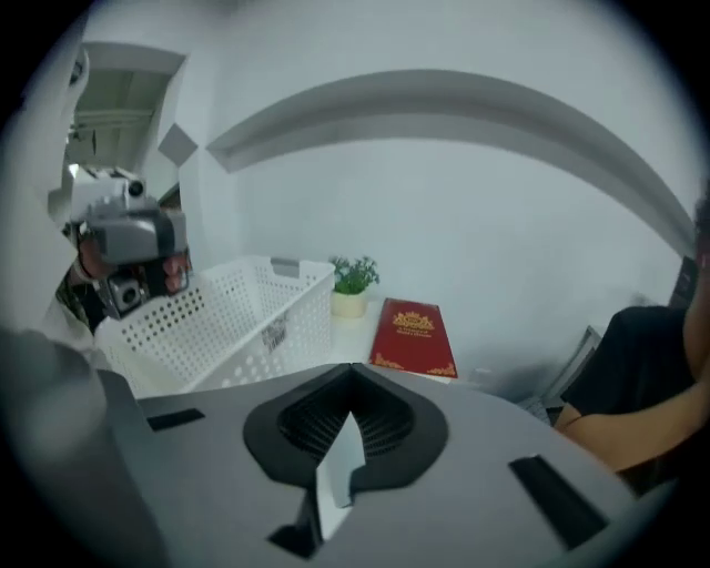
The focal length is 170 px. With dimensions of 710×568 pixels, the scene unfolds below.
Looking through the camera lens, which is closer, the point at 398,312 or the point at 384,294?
the point at 398,312

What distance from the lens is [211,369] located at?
0.096 meters

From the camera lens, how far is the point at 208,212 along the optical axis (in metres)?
0.762

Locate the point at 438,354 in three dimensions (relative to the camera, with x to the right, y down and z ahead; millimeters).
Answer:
(176, 156, 309)

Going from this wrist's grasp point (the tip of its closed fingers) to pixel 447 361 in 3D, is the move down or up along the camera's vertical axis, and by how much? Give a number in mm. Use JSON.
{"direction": "down", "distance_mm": 110}

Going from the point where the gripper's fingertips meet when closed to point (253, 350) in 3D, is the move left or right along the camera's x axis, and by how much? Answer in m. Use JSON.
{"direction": "left", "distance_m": 0.092}

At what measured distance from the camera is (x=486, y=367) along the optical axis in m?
0.647

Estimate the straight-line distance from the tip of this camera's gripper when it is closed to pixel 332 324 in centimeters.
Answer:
39.9

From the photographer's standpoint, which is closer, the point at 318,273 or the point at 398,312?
the point at 318,273

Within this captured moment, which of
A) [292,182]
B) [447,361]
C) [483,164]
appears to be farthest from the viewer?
[292,182]

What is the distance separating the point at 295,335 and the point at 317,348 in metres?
0.100

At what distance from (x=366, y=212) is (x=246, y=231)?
76.6cm

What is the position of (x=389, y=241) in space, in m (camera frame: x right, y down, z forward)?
(0.138, -0.148, 0.625)

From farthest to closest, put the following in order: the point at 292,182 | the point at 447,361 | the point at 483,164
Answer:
the point at 292,182 → the point at 483,164 → the point at 447,361

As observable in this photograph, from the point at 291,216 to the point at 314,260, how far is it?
24.0 cm

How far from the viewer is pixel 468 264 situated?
545 mm

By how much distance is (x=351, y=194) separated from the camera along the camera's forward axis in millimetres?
609

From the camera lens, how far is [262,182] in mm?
736

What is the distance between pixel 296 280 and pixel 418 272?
1.538 feet

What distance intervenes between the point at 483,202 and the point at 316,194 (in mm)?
641

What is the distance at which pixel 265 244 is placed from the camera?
0.879 metres

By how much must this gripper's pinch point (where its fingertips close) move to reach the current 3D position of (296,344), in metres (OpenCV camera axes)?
(-0.075, 0.040, 0.116)

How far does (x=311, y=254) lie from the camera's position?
0.785 meters

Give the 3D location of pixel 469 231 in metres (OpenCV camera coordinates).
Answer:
(0.406, -0.170, 0.506)

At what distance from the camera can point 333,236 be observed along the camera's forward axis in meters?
0.707

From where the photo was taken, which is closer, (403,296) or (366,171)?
(366,171)

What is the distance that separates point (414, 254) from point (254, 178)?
0.902 m
